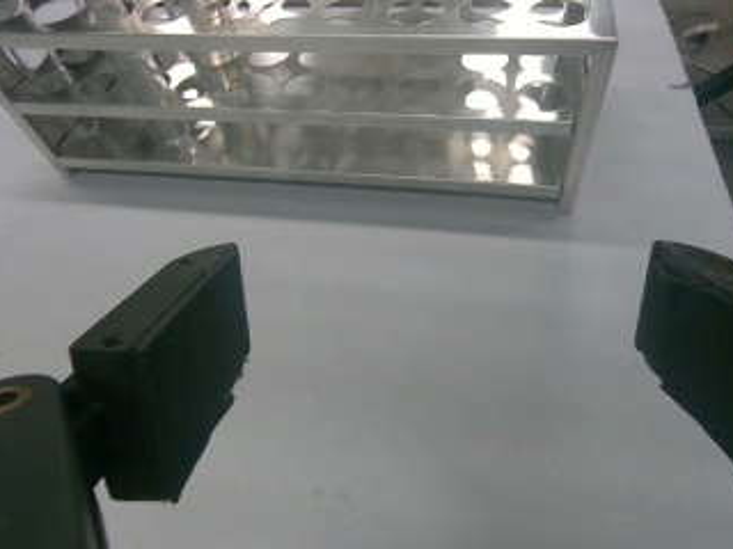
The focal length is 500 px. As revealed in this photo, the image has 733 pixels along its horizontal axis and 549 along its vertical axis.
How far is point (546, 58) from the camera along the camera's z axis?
0.162 meters

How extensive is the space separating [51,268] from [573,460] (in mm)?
217

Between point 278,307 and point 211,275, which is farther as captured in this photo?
point 278,307

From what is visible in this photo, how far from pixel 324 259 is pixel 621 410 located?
0.120 metres

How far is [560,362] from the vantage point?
0.528ft

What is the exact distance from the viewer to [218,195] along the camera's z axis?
23.5cm

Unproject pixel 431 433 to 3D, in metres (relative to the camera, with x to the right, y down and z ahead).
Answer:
(0.021, 0.049, 0.153)

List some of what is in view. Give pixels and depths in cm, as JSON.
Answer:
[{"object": "metal tube rack", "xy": [301, 97], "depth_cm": 18.8}]

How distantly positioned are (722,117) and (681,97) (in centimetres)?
131.5

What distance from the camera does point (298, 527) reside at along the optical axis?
14.2cm

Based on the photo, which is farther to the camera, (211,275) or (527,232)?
(527,232)

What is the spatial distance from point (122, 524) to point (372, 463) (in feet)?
0.245

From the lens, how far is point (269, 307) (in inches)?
7.52

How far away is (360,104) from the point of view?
184mm

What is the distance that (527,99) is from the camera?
17.1 cm

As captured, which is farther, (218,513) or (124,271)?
(124,271)

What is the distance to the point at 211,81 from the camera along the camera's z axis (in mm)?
190

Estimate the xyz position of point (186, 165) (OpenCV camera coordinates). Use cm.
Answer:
(-8.0, -4.9, 23.0)
